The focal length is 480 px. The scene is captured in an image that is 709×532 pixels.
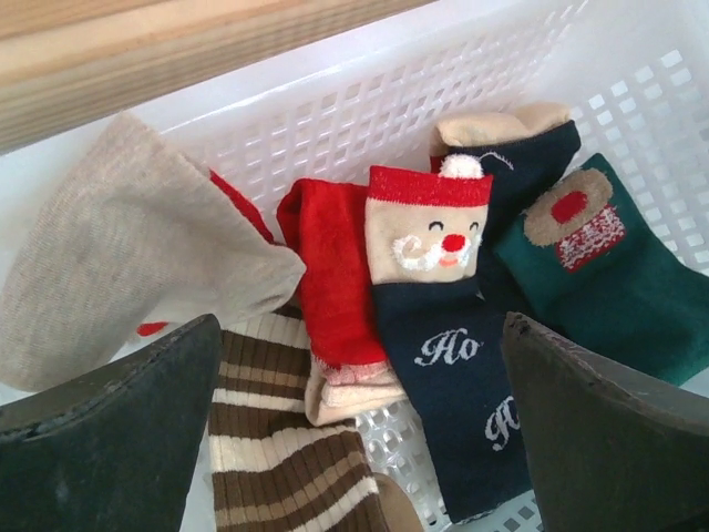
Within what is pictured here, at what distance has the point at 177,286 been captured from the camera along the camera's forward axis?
149 mm

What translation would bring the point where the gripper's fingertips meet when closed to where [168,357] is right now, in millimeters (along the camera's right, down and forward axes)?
(-45, 2, -39)

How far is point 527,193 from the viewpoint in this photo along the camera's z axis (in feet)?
0.856

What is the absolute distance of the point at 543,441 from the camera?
11.3 cm

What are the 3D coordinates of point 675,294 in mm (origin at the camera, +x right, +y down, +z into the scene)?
(159, 14, 231)

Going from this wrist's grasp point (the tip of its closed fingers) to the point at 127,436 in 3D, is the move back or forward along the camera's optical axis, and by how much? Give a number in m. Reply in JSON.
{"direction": "back", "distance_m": 0.058}

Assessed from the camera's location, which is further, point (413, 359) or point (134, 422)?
point (413, 359)

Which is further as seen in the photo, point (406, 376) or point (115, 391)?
point (406, 376)

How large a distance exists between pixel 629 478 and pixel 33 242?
14.0 cm

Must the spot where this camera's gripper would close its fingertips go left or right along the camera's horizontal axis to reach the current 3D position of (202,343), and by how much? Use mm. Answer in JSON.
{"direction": "left", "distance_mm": 44}

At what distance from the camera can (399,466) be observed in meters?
0.241

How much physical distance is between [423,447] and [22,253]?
197mm

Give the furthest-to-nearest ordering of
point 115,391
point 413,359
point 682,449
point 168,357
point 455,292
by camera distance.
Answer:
point 455,292 → point 413,359 → point 168,357 → point 115,391 → point 682,449

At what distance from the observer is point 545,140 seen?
9.44 inches

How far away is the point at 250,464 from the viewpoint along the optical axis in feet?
0.670

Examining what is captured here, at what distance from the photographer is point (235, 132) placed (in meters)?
0.160

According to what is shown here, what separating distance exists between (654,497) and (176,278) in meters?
0.129

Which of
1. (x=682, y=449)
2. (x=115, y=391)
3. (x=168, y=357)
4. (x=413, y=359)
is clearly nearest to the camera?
(x=682, y=449)

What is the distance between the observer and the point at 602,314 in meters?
0.243

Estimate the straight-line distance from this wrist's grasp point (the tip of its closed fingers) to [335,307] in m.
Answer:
0.064

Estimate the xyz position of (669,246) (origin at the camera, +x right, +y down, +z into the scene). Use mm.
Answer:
(180, -11, 265)

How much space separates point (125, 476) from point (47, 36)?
18.0 centimetres

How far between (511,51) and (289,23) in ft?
0.348

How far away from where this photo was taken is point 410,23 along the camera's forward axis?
173mm

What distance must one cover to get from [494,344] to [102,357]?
0.163 m

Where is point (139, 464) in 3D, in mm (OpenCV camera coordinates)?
(-43, 40, 95)

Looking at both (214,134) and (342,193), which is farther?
(342,193)
